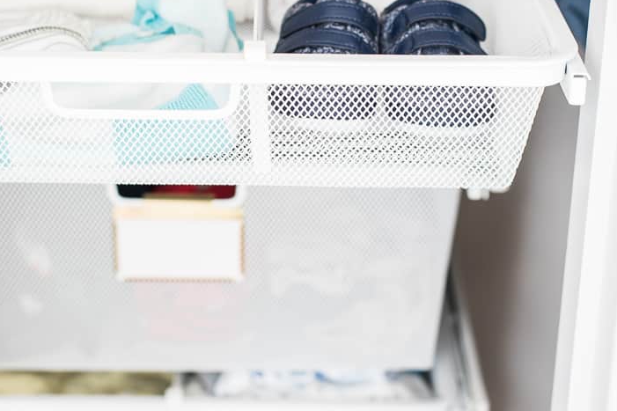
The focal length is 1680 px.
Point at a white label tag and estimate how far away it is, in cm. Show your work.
Position in the image: (178, 248)
Edge pixels: (116, 247), (241, 249)
Span in pixels = √((241 - 116)² + (249 - 247)²) = 125 px
Actual span ≈ 8.4 cm
Distance = focal length × actual span / span in pixels = 1680 × 8.4 / 125 = 112.9 cm
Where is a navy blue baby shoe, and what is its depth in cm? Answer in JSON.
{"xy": [329, 34], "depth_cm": 99.5}
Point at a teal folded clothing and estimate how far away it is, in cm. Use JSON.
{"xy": [172, 38], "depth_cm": 104.8}
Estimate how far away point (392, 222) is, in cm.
112.6
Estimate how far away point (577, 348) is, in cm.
97.8
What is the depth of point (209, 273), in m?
1.132
